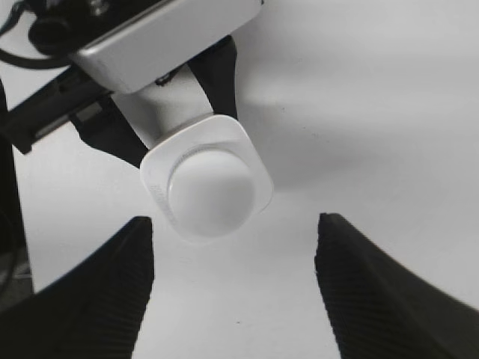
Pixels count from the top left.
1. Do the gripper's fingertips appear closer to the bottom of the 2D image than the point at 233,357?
no
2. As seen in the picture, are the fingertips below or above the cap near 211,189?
below
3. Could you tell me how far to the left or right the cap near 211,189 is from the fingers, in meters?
left: 0.01
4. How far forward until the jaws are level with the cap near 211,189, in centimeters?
4
